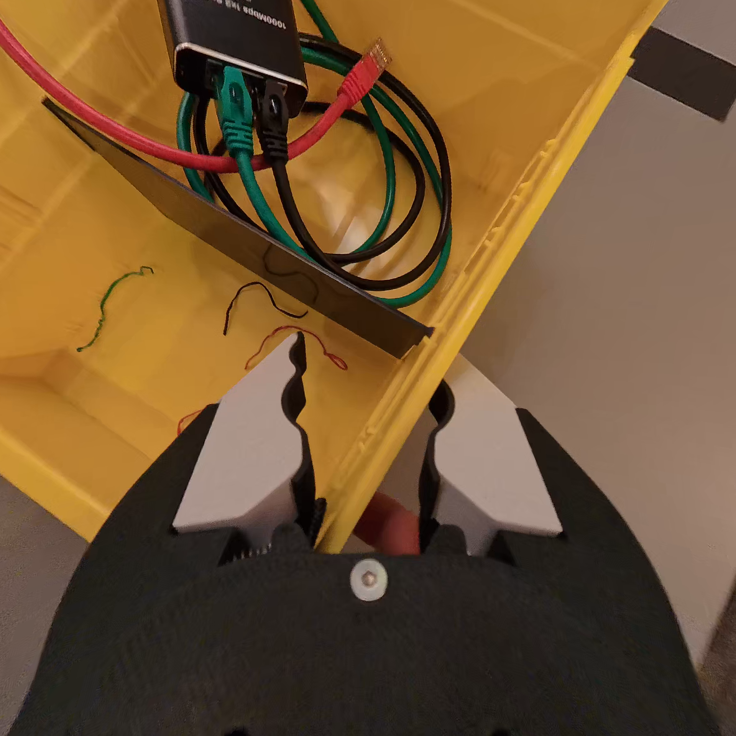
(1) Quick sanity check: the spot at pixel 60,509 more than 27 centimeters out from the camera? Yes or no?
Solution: no
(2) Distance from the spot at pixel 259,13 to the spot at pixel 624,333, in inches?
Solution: 9.7 inches
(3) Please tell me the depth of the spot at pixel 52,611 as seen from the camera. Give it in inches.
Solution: 7.0 inches
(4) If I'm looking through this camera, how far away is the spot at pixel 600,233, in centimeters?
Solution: 20.4 centimeters
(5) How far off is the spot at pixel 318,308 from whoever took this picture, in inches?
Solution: 7.1 inches
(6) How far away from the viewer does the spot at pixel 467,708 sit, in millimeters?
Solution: 38 millimeters
